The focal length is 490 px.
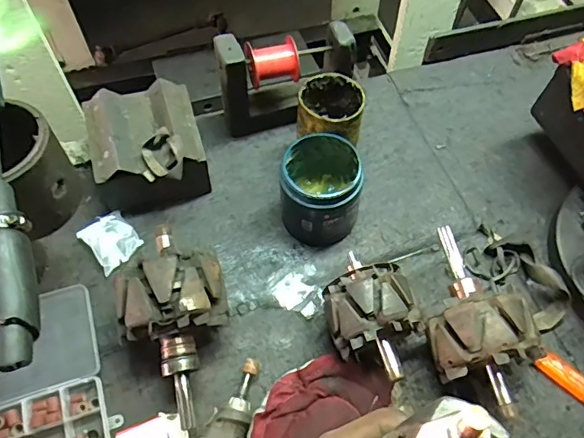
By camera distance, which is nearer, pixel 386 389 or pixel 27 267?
pixel 27 267

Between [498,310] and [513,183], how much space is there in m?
0.270

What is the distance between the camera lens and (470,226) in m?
0.613

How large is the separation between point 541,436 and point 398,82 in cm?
50.8

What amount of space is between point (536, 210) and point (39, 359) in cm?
60.4

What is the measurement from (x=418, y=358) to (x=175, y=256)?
0.277m

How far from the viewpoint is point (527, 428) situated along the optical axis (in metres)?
0.486

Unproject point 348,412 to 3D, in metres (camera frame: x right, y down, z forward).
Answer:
(0.056, 0.191, 0.486)

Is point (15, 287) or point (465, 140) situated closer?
point (15, 287)

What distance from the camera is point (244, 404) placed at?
0.478m

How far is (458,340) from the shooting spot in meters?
0.449

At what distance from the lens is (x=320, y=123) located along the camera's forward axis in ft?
1.827

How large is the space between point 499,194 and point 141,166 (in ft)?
1.477

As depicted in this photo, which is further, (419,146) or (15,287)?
(419,146)

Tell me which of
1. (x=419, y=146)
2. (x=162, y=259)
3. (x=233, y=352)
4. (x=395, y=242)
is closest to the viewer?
(x=162, y=259)

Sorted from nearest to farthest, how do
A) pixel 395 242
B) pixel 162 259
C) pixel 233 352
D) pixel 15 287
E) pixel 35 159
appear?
pixel 15 287 → pixel 35 159 → pixel 162 259 → pixel 233 352 → pixel 395 242

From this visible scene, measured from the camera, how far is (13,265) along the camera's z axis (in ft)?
1.038

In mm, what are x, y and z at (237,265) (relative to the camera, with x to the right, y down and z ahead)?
(-63, 53, 579)

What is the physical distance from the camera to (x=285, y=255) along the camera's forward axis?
58.8 cm

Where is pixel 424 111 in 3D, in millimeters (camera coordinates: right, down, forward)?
(196, -158, 719)

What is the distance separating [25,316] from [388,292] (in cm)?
29.9

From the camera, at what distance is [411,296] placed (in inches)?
18.96

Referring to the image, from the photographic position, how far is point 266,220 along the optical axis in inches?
24.23
